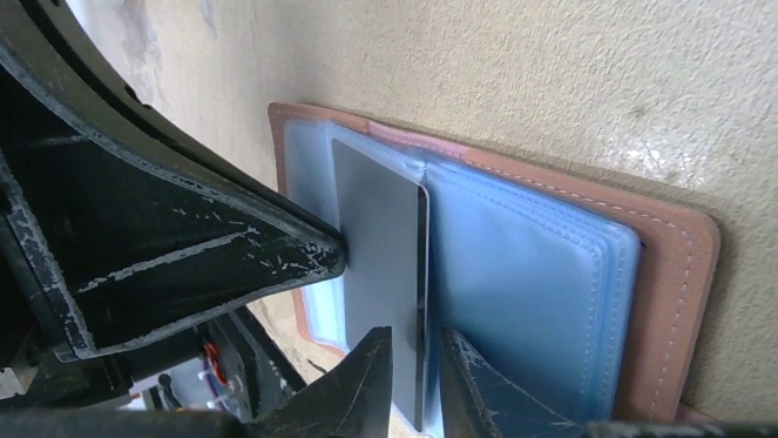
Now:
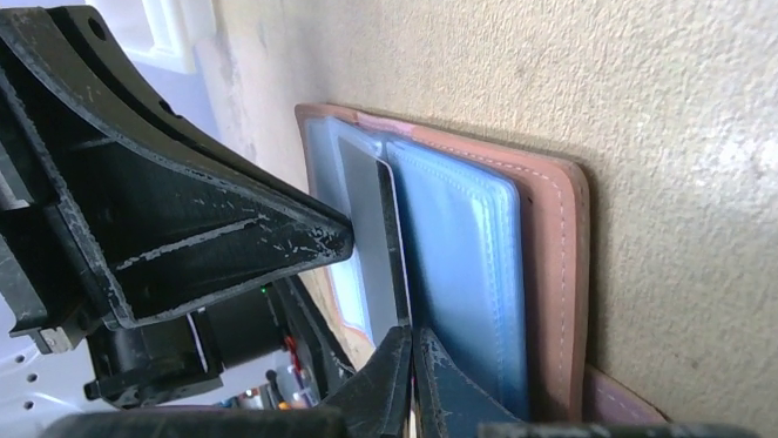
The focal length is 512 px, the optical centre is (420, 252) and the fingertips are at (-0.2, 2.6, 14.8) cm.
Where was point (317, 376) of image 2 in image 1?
[249, 386]
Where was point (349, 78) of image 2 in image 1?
[356, 81]
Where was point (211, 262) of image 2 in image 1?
[188, 280]
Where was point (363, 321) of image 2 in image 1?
[340, 337]
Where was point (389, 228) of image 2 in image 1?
[419, 251]
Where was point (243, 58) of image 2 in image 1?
[169, 35]
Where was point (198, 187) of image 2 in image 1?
[182, 195]
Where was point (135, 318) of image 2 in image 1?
[97, 348]
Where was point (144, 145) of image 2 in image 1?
[126, 146]
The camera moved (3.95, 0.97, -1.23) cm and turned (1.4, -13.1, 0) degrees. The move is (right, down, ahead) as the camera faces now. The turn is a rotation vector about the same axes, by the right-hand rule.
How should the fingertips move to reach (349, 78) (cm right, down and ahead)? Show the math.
Same point in image 1: (356, 81)
Lens distortion: small
Without the rotation = (356, 81) rotated by (-1.4, 13.1, 0) degrees = (474, 95)
Disparity in x = 474 - 349 = 125 px
Pixels from centre = 474 - 420 = 54 px
Depth = (focal length * move right - pixels from centre * move ahead) / disparity = (512 * 3.95 - 54 * (-1.23)) / 125 = (2022.4 - (-66.42)) / 125 = 2088.82 / 125 = 16.7 cm
Right of the camera = (x - centre x) * depth / focal length = (349 - 420) * 16.7 / 512 = -2.3 cm
Down from the camera = (y - centre y) * depth / focal length = (78 - 252) * 16.7 / 512 = -5.7 cm
From the fingertips = (right, down, depth) - fingertips = (-2.3, -5.7, 16.7) - (-0.2, 2.6, 14.8) = (-2.1, -8.3, 1.9) cm
Between the fingers? no
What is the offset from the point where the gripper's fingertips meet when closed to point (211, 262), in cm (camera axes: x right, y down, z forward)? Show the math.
Same point in image 1: (188, 280)
Lens distortion: small
Without the rotation = (188, 280) rotated by (-1.4, 13.1, 0) degrees = (318, 290)
Disparity in x = 318 - 211 = 107 px
Pixels from centre = 318 - 420 = -102 px
Depth = (focal length * move right - pixels from centre * move ahead) / disparity = (512 * 3.95 - (-102) * (-1.23)) / 107 = (2022.4 - 125.46) / 107 = 1896.94 / 107 = 17.7 cm
Right of the camera = (x - centre x) * depth / focal length = (211 - 420) * 17.7 / 512 = -7.2 cm
Down from the camera = (y - centre y) * depth / focal length = (262 - 252) * 17.7 / 512 = 0.3 cm
From the fingertips = (right, down, depth) - fingertips = (-7.2, 0.3, 17.7) - (-0.2, 2.6, 14.8) = (-7.0, -2.3, 2.9) cm
Between the fingers? no
